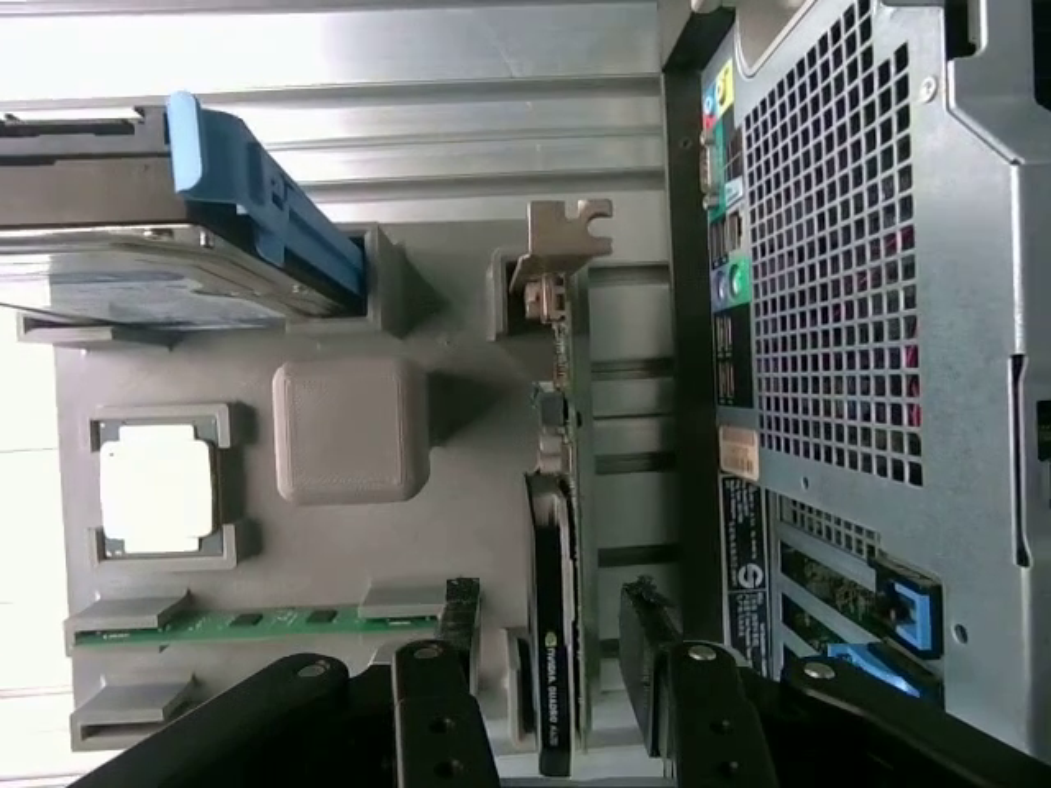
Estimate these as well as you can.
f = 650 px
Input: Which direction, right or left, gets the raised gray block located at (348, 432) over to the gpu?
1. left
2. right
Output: 2. right
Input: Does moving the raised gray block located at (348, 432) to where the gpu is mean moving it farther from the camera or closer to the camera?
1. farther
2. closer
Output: 1. farther
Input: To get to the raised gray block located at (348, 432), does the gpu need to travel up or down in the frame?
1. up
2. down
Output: 1. up
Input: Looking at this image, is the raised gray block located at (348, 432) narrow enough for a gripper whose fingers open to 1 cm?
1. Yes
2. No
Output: 2. No
